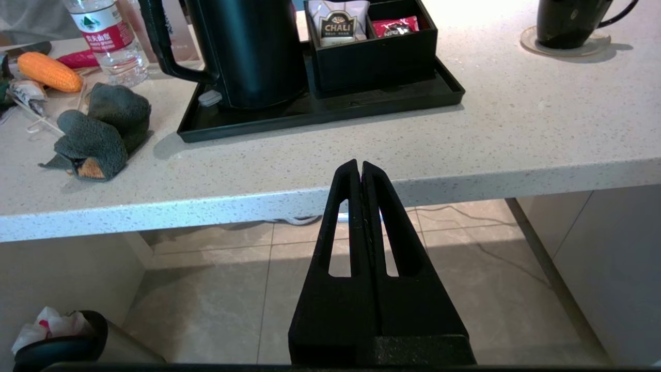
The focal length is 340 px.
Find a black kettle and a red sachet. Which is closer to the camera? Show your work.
Black kettle: at (246, 32), depth ≈ 40.4 cm
Red sachet: at (389, 26), depth ≈ 50.1 cm
Compare the depths: 40.4 < 50.1
Closer: black kettle
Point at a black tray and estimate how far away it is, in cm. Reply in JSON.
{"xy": [209, 123], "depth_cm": 45.1}
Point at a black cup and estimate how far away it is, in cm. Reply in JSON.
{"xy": [568, 17], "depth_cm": 47.5}
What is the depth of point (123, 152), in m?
0.400
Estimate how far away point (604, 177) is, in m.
0.345
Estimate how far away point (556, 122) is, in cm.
38.5
